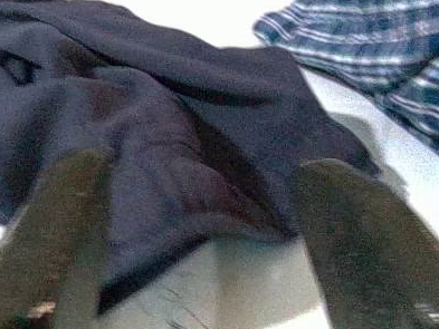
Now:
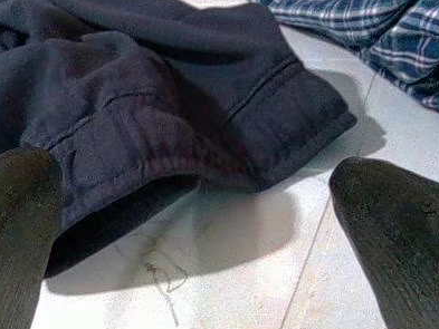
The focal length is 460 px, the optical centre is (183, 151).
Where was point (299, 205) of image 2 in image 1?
hidden
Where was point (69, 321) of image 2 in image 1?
out of view
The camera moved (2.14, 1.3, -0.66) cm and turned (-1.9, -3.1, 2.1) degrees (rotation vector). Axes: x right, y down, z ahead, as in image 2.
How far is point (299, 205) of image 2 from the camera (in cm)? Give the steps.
Same point in image 1: hidden, so can't triangulate
Depth ≈ 18.2 cm
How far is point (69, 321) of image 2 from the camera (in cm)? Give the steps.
Same point in image 1: out of view, so can't triangulate
Depth ≈ 15.5 cm
